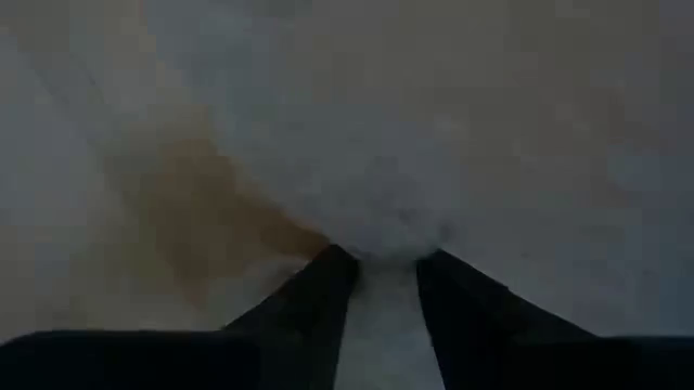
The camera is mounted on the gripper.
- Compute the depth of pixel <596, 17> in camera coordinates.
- Around 8.7 centimeters.
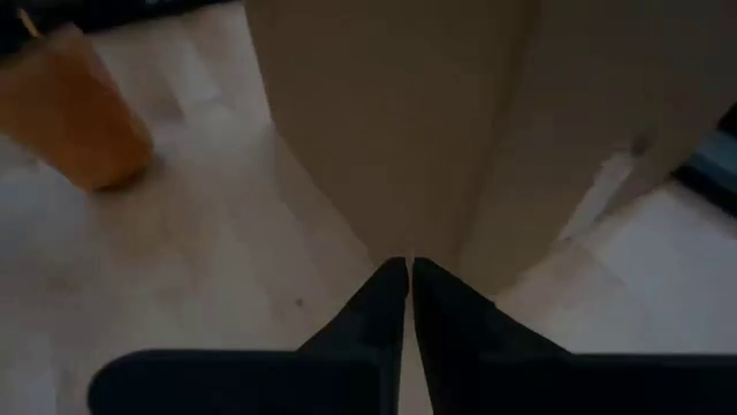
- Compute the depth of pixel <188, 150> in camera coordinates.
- Around 39.0 centimeters.
